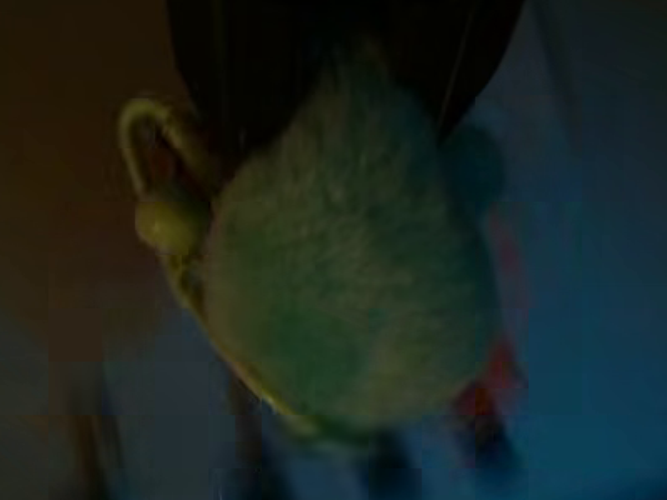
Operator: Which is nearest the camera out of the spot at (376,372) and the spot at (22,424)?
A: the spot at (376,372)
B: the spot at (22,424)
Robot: A
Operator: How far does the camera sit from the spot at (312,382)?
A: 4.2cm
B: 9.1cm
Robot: B
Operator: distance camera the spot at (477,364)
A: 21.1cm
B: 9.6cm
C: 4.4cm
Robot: B
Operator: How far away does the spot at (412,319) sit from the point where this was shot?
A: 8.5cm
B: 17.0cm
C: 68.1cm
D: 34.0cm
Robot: A
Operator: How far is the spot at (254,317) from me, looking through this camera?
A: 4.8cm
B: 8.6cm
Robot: B
